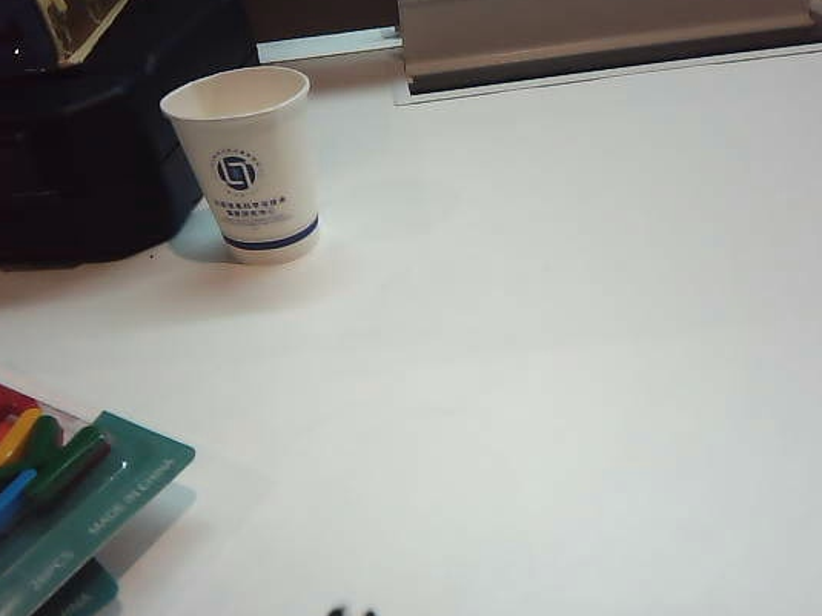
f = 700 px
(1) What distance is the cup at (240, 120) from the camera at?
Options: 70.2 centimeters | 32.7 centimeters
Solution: 32.7 centimeters
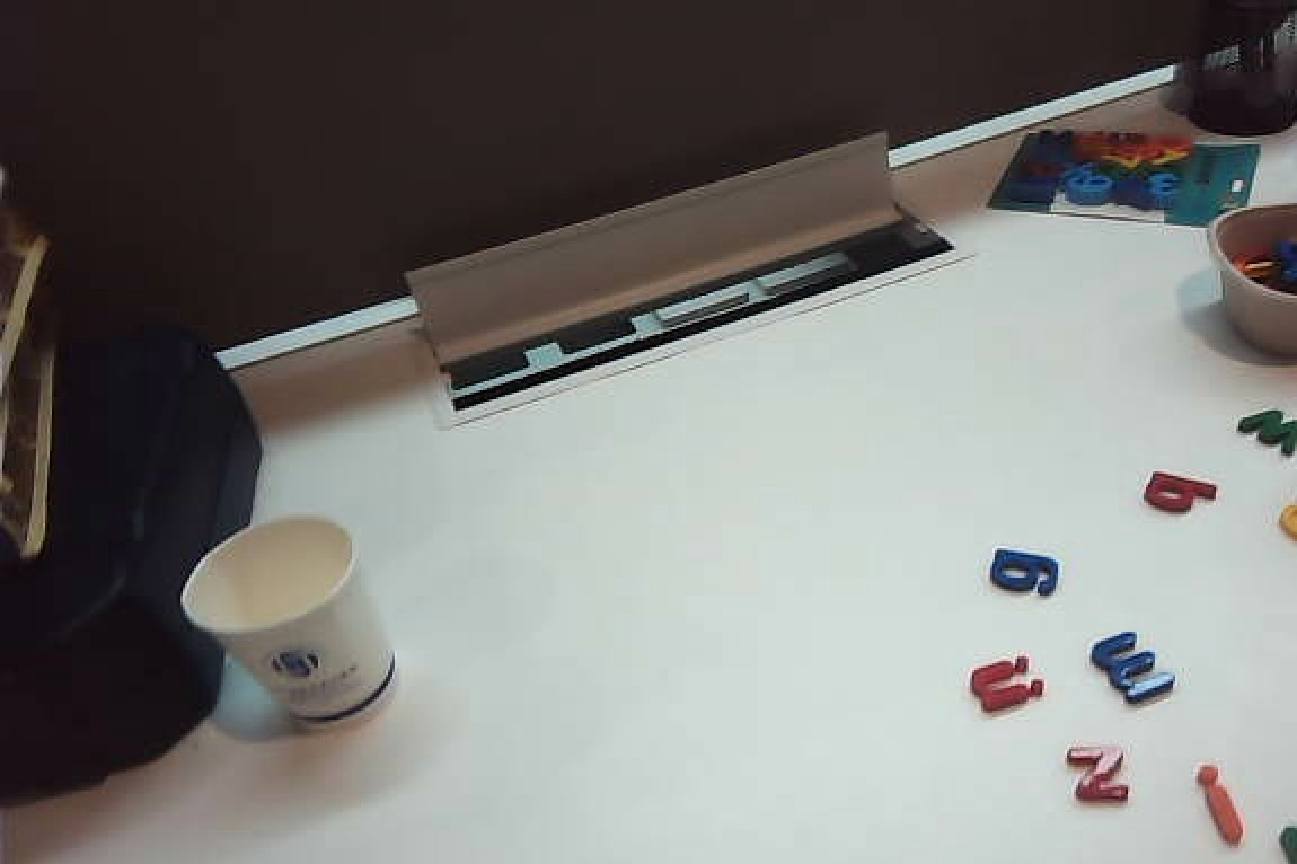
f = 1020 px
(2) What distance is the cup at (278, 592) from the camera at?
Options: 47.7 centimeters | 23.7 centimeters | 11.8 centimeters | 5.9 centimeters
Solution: 47.7 centimeters
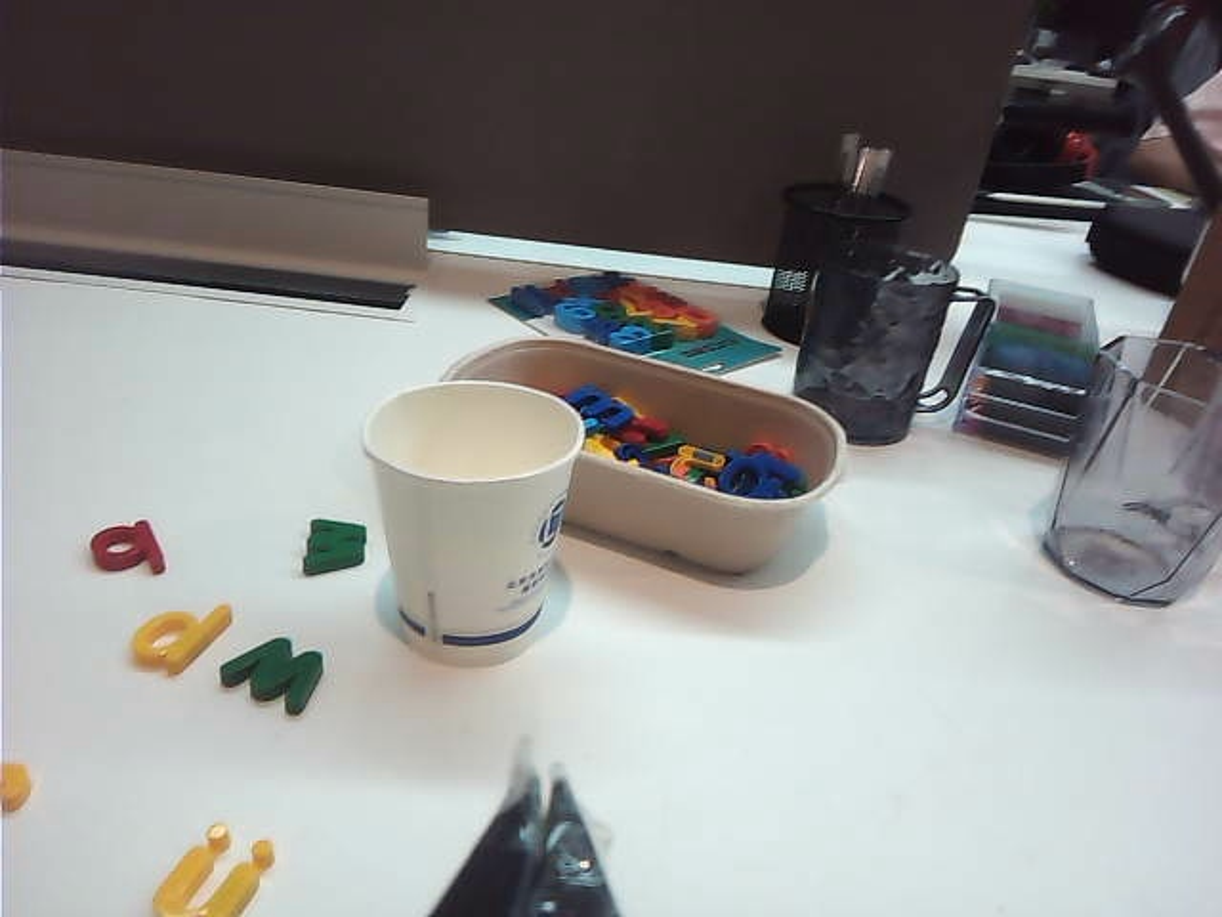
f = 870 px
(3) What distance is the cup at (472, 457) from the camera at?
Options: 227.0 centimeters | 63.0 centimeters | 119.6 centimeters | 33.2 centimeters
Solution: 33.2 centimeters
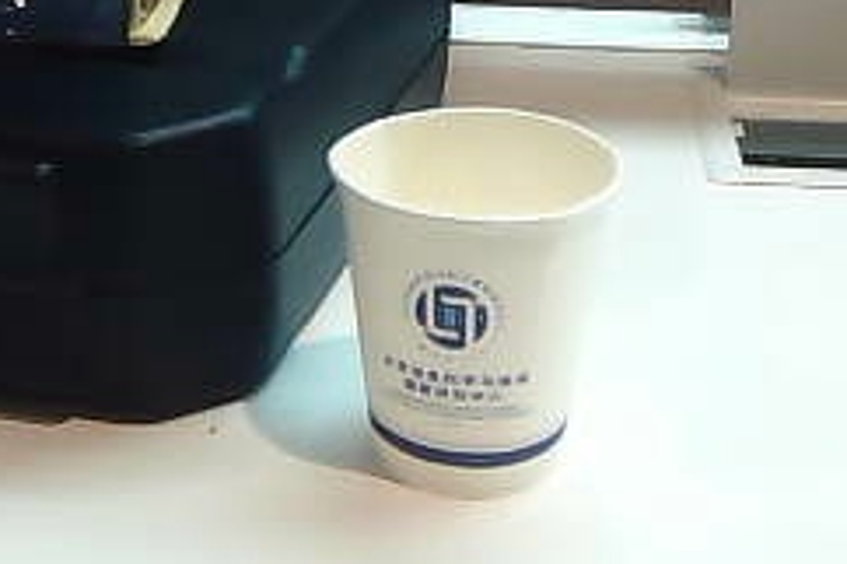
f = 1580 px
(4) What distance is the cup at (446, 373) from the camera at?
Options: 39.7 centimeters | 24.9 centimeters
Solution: 39.7 centimeters
